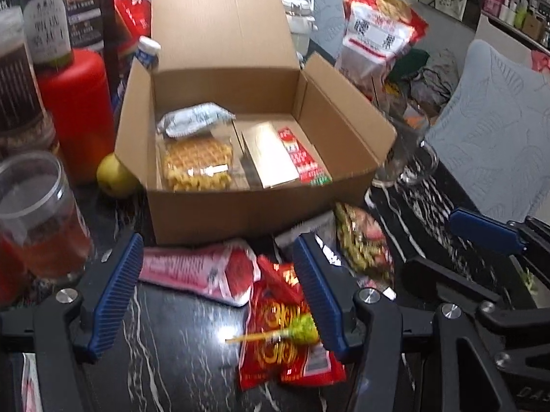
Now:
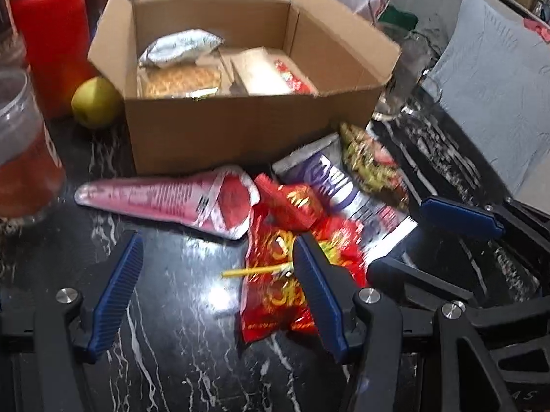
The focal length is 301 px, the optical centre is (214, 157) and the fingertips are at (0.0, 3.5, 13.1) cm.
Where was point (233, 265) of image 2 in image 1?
[235, 328]
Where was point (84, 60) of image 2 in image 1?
[107, 133]
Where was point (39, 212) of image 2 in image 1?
[70, 274]
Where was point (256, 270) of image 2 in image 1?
[253, 336]
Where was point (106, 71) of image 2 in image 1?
[131, 166]
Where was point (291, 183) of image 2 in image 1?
[288, 260]
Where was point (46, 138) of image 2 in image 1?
[78, 216]
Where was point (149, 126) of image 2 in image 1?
[168, 210]
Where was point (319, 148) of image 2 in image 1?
[316, 225]
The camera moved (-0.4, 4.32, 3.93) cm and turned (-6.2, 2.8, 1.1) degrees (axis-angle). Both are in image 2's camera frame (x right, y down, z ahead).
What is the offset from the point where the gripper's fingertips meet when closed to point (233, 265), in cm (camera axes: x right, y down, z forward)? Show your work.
In image 1: (235, 328)
Lens distortion: too large to triangulate
Depth ≈ 21.3 cm
Right of the camera ≈ 1.4 cm
Down from the camera ≈ 8.0 cm
Offset = (right, down, depth) - fingertips = (1.4, 8.0, 21.3) - (0.0, 3.5, 13.1) = (1.4, 4.5, 8.2) cm
Between the fingers? no
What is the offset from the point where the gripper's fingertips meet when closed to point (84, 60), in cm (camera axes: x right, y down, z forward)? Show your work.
In image 1: (107, 133)
Lens distortion: too large to triangulate
Depth ≈ 29.8 cm
Right of the camera ≈ -14.4 cm
Down from the camera ≈ -10.8 cm
Offset = (right, down, depth) - fingertips = (-14.4, -10.8, 29.8) - (0.0, 3.5, 13.1) = (-14.4, -14.3, 16.7) cm
Between the fingers? no
